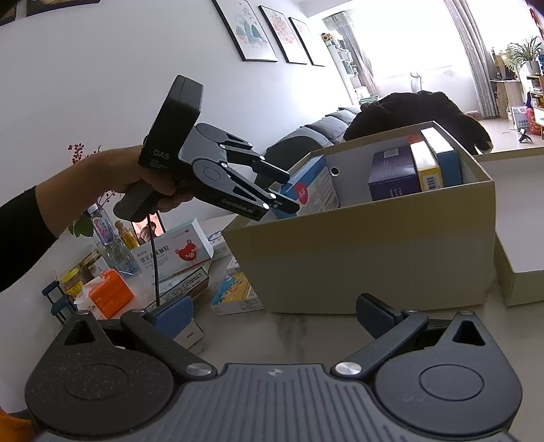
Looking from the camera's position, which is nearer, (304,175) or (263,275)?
(263,275)

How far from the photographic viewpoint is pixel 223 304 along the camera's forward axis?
31.8 centimetres

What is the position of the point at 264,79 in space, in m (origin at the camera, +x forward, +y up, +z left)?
(1.597, 1.135, 0.067)

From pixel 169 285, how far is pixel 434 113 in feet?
3.316

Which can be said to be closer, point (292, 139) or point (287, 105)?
point (292, 139)

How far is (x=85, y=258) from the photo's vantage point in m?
0.607

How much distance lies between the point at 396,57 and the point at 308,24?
1.687 meters

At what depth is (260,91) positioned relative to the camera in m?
1.540

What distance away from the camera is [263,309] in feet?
1.008

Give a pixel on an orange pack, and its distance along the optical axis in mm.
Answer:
(108, 292), 457 mm

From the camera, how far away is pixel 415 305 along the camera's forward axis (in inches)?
7.72

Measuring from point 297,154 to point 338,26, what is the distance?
383.0 cm

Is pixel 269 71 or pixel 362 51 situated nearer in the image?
pixel 269 71

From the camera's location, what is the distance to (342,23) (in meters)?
3.071

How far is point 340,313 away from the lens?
0.243 meters

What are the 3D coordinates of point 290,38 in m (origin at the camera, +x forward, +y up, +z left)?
(2.013, 2.002, -0.169)

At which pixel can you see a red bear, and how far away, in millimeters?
[172, 252], 437 millimeters

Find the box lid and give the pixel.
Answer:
(520,244)

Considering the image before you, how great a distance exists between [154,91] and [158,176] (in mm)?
973

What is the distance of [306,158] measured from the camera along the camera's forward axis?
442mm
